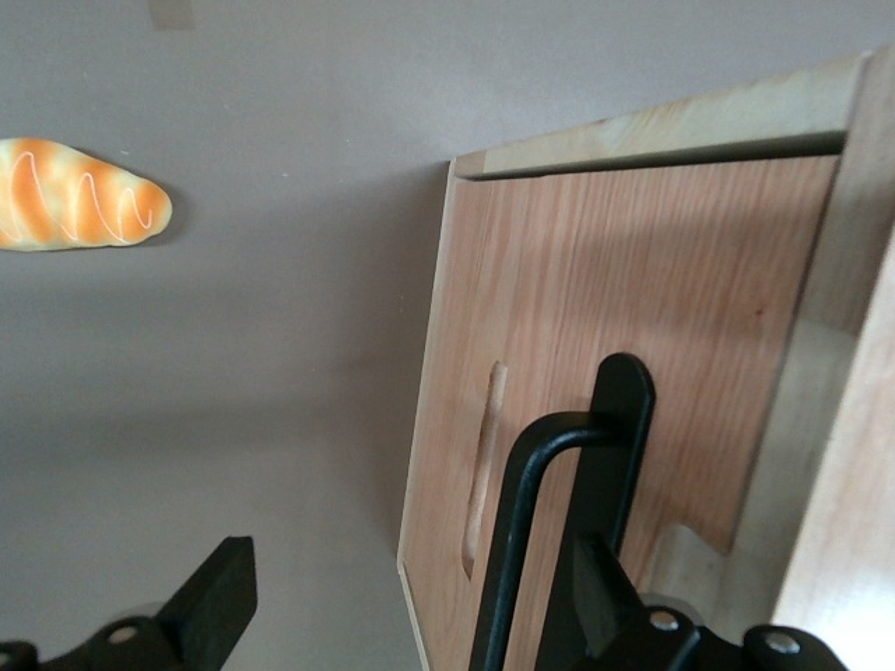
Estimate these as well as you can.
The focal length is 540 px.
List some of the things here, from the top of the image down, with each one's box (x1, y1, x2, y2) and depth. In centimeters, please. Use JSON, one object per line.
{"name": "wooden cabinet", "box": [399, 52, 895, 671], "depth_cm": 13.8}
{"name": "orange bread toy", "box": [0, 138, 172, 252], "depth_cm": 30.6}

